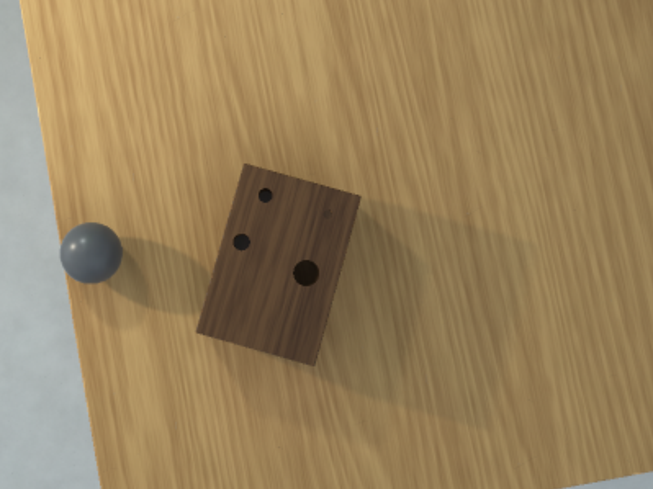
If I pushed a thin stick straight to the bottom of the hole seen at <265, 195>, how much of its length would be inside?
about 2.4 cm
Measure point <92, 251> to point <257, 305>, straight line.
about 14.9 cm
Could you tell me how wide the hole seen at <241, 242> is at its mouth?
about 1.5 cm
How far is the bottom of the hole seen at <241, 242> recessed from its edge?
about 2.7 cm
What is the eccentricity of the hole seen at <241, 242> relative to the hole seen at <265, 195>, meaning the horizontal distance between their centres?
about 4.5 cm
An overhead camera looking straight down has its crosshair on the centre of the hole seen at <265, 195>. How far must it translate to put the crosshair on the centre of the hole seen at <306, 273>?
about 7.4 cm
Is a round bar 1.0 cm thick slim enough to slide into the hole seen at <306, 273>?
yes
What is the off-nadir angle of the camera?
about 5 deg
